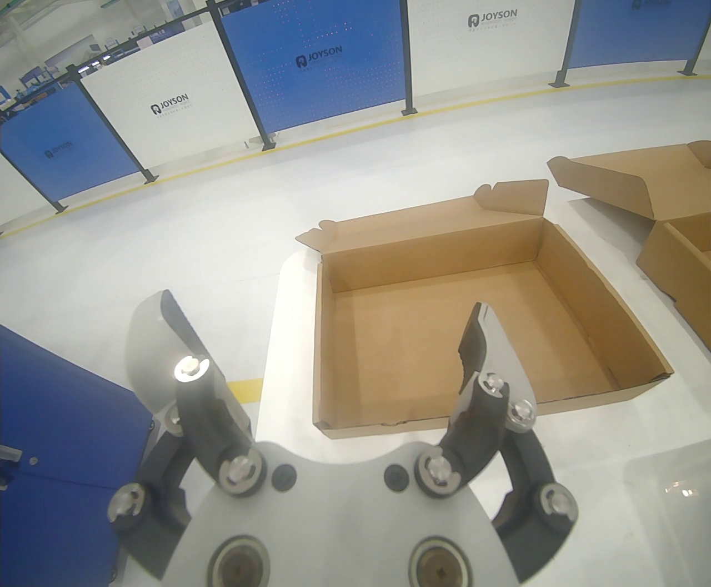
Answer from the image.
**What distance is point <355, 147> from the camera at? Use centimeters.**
243.9 centimeters

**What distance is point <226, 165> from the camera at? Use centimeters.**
281.9 centimeters

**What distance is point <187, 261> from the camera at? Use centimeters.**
183.2 centimeters

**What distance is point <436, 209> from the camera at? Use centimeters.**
57.4 centimeters

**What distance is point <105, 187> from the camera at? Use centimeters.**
309.1 centimeters

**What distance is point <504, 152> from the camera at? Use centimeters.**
187.5 centimeters

